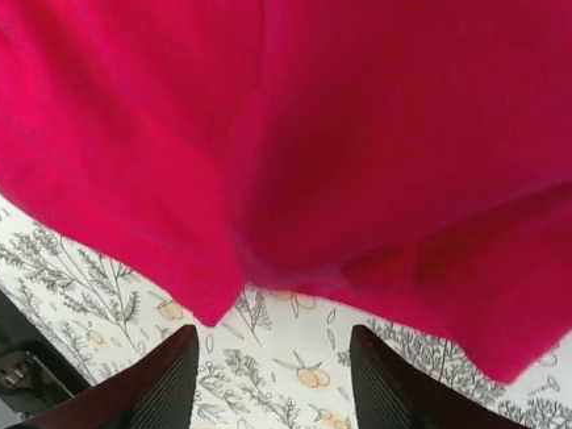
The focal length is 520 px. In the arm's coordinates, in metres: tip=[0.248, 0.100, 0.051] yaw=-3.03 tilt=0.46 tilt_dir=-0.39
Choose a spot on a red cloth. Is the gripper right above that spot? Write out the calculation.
Red cloth: pixel (437, 138)
Spot straight below the gripper: (319, 261)
Error right in the image: about 0.033 m
Error up in the image: about 0.059 m
Image right, in the arm's axes = (cos(yaw), sin(yaw)) = (cos(-3.03), sin(-3.03)) = (-0.994, -0.111)
Image up, in the arm's axes = (-sin(yaw), cos(yaw)) = (0.111, -0.994)
Move = error right * image right + error up * image up = 0.033 * (-0.994, -0.111) + 0.059 * (0.111, -0.994) = (-0.026, -0.062) m
Goal = tip + move = (0.248, 0.100) + (-0.026, -0.062) = (0.222, 0.038) m
Length of the move = sqrt((-0.026)^2 + (-0.062)^2) = 0.067 m
Lined up (within 0.02 m)? 0.067 >= 0.02, so no
